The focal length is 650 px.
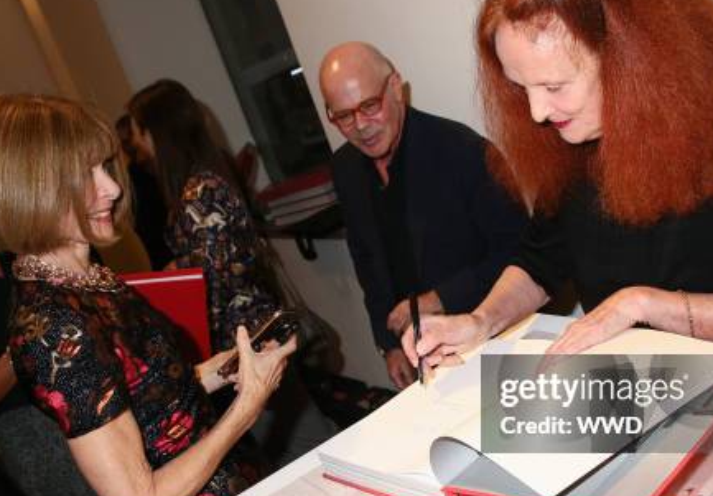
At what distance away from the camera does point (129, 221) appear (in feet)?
5.31

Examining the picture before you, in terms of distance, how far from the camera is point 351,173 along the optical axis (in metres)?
2.25

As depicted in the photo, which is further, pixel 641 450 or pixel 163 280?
pixel 163 280

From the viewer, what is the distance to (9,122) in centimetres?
124

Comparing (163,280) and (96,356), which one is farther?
(163,280)

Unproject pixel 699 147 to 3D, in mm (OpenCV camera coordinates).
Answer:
(550, -161, 1030)

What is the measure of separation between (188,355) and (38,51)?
396cm

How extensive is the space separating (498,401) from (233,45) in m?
3.40

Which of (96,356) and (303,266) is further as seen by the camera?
(303,266)

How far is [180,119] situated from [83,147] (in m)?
1.16

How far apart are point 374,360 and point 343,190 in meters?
1.42

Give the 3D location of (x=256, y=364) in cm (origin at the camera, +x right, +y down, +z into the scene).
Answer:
(-21, 25, 140)

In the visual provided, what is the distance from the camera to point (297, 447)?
2.41 m

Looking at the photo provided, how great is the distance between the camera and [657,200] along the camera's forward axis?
1.09m

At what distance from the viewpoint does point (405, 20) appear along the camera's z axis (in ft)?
6.49

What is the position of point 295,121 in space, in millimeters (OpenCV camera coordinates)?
(-336, -702, 3704)

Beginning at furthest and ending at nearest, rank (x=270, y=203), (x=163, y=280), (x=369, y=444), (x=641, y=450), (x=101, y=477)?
1. (x=270, y=203)
2. (x=163, y=280)
3. (x=101, y=477)
4. (x=369, y=444)
5. (x=641, y=450)

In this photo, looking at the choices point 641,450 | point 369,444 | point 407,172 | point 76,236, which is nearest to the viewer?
point 641,450

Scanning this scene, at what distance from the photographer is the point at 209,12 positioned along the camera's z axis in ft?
12.6

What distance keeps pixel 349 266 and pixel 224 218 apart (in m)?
1.25

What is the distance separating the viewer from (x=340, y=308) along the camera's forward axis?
3.59 m

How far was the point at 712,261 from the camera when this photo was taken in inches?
44.0

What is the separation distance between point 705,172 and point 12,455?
1966 millimetres
